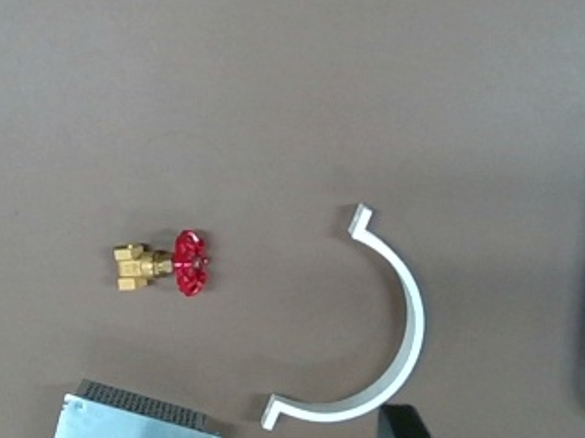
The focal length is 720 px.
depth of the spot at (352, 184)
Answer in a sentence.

That's 594 millimeters.

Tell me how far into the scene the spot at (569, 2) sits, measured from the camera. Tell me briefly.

Depth: 589 millimeters.

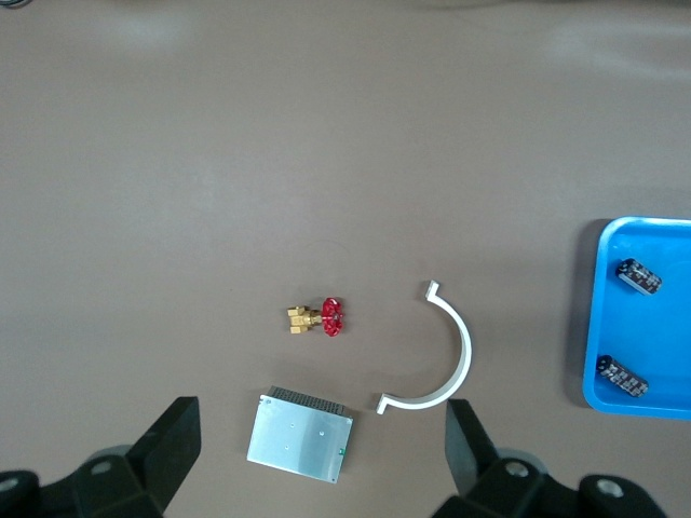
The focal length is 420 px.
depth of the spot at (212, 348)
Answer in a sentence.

That's 607 millimeters.

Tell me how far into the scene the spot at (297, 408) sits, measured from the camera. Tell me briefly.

Depth: 568 millimeters.

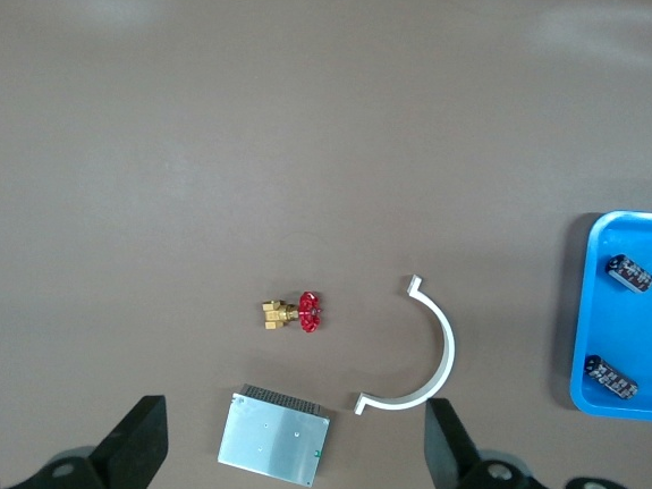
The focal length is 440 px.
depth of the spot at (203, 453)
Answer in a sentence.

That's 607 millimeters.

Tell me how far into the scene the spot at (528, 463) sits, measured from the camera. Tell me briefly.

Depth: 590 millimeters.

